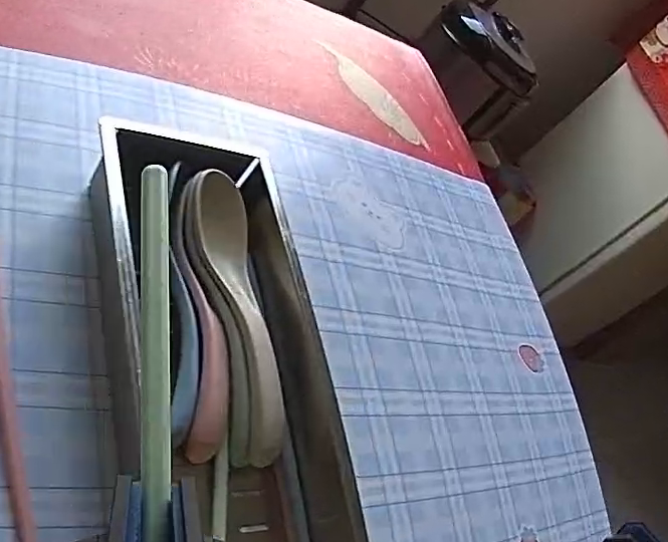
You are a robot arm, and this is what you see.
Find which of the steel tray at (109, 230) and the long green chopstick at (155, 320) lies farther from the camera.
Probably the steel tray.
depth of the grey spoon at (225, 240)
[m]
0.305 m, roughly.
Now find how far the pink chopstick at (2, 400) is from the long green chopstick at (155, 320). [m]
About 0.120 m apart.
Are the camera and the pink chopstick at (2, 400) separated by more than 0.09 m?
Yes
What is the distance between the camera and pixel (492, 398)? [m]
0.421 m, roughly.
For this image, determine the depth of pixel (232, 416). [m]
Roughly 0.265 m.
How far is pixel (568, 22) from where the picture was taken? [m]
It's 1.677 m away.
